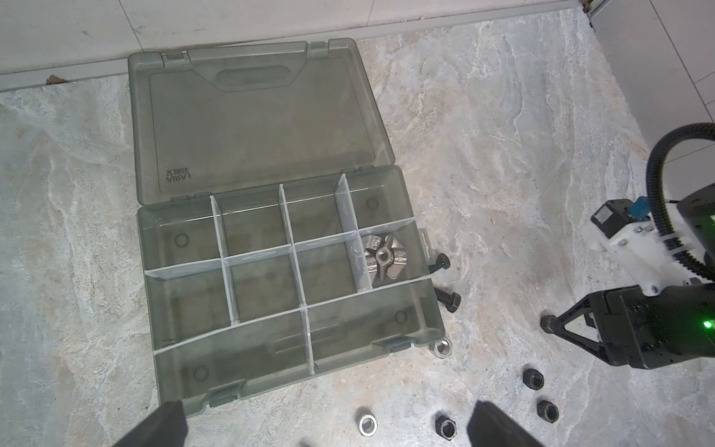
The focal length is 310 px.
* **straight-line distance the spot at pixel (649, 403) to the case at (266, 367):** 20.9 inches.
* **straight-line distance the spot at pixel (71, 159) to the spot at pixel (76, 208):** 2.2 inches.
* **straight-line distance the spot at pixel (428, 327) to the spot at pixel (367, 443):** 5.6 inches.
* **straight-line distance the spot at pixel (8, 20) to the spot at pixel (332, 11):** 14.9 inches.
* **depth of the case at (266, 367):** 13.0 inches.
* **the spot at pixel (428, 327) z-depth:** 14.8 inches.
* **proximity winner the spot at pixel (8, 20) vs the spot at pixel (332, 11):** The spot at pixel (8, 20).
